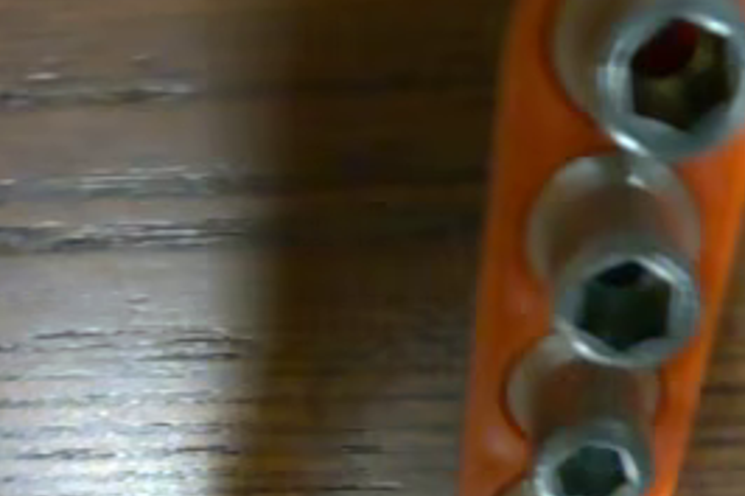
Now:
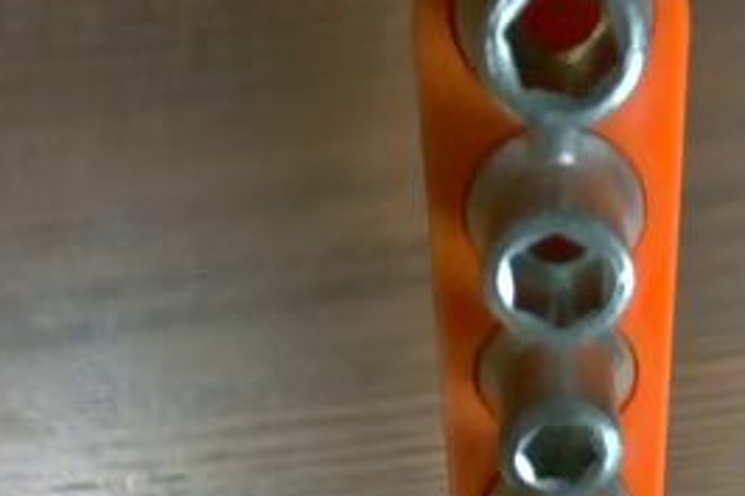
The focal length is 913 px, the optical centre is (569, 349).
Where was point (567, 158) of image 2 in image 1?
moved
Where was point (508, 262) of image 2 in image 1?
moved
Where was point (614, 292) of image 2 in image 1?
moved
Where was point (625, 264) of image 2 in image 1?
moved
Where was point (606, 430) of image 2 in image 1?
moved
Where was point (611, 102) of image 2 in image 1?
moved
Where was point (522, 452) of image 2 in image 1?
moved
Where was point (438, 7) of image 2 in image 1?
on the gripper
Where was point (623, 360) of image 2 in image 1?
moved
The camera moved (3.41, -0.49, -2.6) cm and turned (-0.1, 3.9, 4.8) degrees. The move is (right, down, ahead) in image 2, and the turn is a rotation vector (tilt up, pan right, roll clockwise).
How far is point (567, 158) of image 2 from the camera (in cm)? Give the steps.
Match in image 1: it moved, so can't triangulate
Depth by eye ~ 5.5 cm
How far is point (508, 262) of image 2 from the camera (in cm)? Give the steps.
Match in image 1: it moved, so can't triangulate
Depth by eye ~ 5.6 cm
